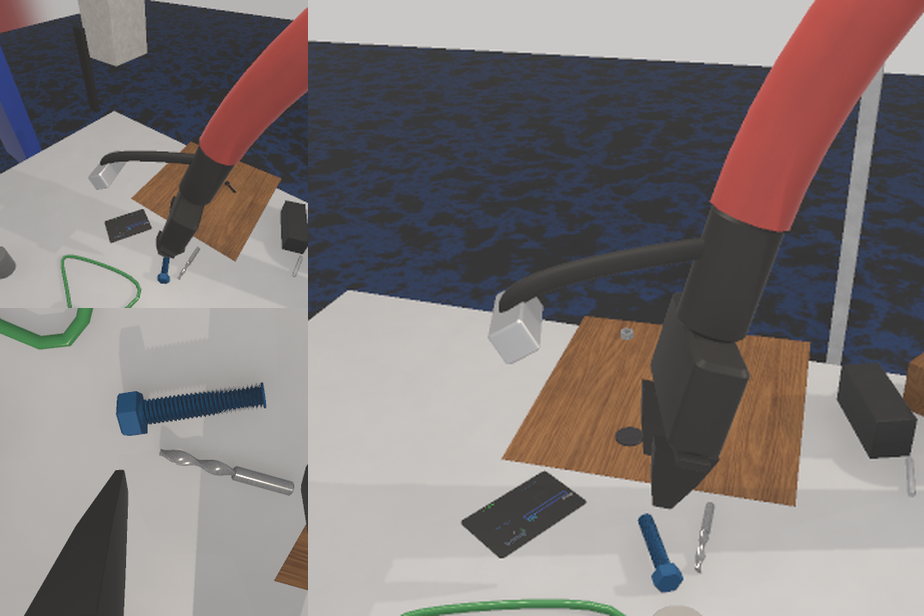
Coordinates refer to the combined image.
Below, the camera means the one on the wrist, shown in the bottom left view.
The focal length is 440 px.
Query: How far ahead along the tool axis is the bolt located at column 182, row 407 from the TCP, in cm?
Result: 5.2
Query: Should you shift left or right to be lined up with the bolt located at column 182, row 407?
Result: left
